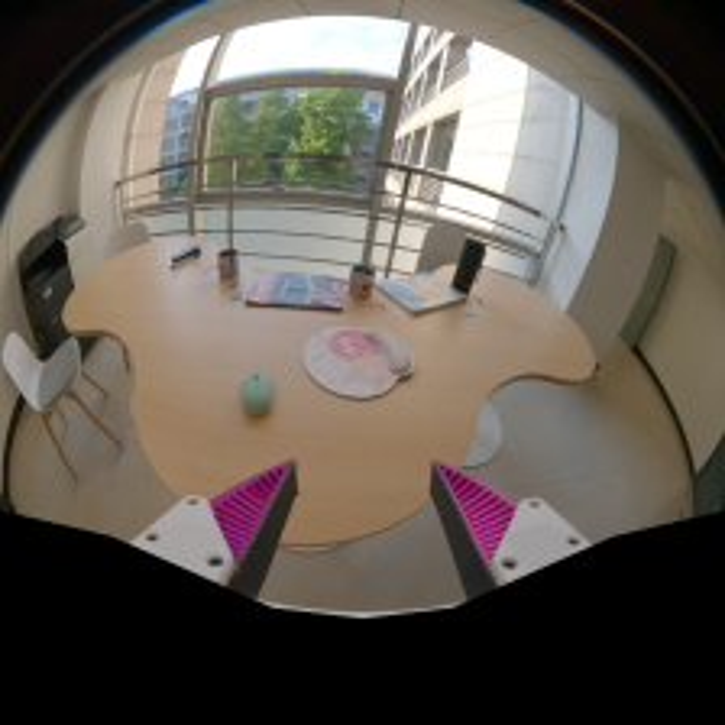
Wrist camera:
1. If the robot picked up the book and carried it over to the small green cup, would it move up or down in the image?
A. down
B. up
A
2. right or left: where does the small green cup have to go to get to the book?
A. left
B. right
B
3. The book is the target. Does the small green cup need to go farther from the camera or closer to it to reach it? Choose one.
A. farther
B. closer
A
